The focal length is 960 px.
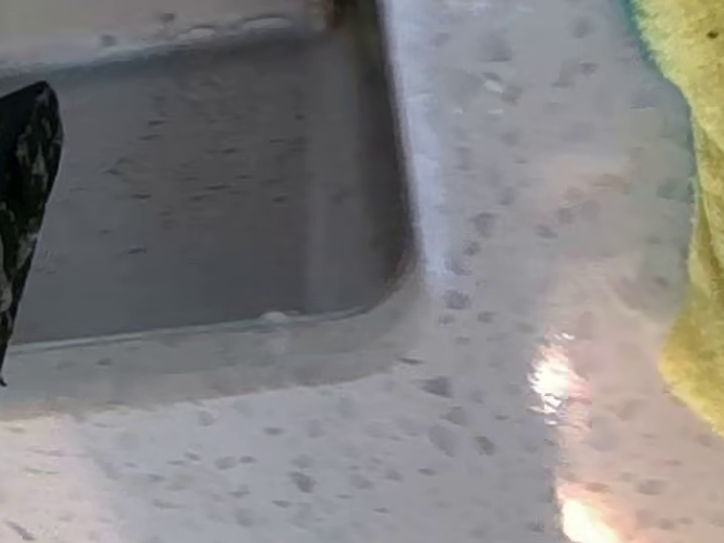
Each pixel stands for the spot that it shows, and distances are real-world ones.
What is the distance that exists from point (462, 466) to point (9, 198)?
0.290 feet

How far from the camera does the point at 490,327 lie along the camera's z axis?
0.15 m

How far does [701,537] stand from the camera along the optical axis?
169 millimetres

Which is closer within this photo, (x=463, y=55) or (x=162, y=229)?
(x=463, y=55)

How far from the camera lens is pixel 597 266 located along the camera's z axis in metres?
0.15

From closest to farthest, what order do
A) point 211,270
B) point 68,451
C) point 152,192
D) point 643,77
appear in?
point 643,77 → point 68,451 → point 211,270 → point 152,192

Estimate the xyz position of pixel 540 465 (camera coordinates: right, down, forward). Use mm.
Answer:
(29, 31, 163)

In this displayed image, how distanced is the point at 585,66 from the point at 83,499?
108mm

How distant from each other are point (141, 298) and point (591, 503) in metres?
0.09

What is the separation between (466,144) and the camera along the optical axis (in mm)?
143

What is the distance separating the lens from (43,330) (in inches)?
7.32

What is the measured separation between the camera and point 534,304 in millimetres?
152

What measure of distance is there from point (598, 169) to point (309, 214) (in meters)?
0.08

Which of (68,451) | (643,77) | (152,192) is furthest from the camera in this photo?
(152,192)

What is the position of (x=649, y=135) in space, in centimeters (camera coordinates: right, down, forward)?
(4.2, -2.0, 14.1)

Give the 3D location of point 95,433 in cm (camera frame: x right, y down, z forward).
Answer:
(-4.4, 2.6, 16.1)

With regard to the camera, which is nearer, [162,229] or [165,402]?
[165,402]

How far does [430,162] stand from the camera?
0.14 m

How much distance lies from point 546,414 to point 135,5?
24.7 centimetres

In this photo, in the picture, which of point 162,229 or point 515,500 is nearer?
point 515,500

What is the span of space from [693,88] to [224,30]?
0.829 ft

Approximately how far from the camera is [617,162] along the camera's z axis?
143 mm

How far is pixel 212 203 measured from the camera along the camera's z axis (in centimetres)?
22.4
